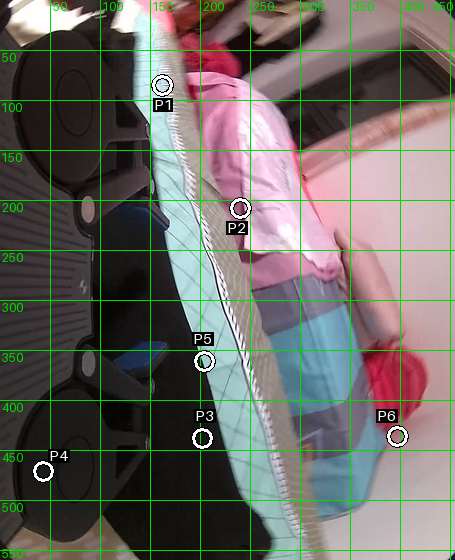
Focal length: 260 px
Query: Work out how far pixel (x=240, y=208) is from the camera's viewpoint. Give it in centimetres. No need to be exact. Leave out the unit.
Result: 78
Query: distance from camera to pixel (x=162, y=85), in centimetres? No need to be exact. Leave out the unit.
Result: 35
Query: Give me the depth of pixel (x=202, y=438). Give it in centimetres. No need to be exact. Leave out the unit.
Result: 16
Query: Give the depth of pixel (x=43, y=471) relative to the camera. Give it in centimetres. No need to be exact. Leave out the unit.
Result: 3
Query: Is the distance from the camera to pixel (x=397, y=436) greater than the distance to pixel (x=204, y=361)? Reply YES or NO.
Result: YES
